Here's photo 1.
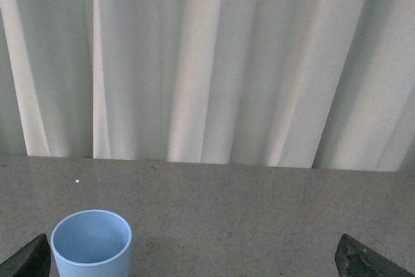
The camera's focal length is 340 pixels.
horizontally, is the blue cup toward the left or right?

Left

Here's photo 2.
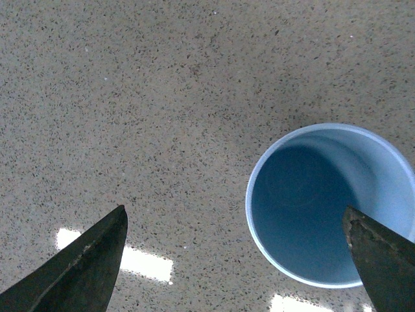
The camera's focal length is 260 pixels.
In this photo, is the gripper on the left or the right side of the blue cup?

Left

